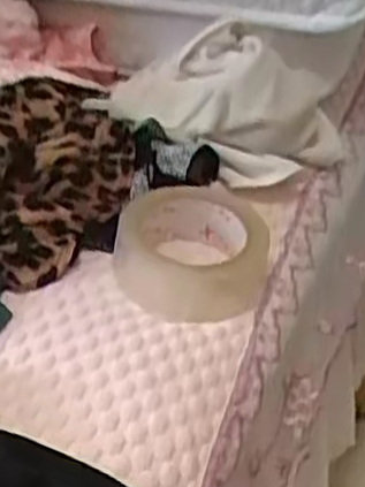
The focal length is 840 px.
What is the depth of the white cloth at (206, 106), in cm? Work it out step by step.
Edge pixels: (112, 89), (346, 156)
True size ≈ 19.9 cm
Size in the image = √((346 − 112)² + (156 − 89)²) = 243 px
Depth = focal length × true size / size in the image = 840 × 19.9 / 243 = 68.8 cm
